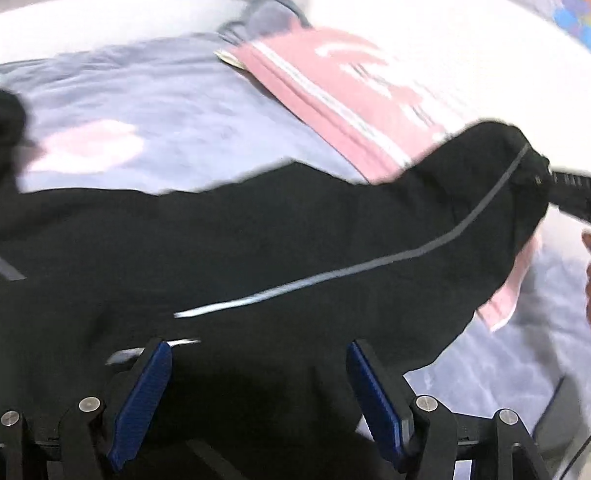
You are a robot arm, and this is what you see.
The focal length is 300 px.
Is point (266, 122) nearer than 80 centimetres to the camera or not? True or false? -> True.
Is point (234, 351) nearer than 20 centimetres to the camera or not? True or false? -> True.
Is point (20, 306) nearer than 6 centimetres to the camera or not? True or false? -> False.
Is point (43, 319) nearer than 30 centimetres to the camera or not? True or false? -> True.
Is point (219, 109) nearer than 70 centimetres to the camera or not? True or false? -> True.
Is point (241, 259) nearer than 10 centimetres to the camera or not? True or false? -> False.
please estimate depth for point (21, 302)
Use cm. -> 13.5 centimetres.
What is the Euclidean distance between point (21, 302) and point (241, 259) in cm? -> 16.5 centimetres.
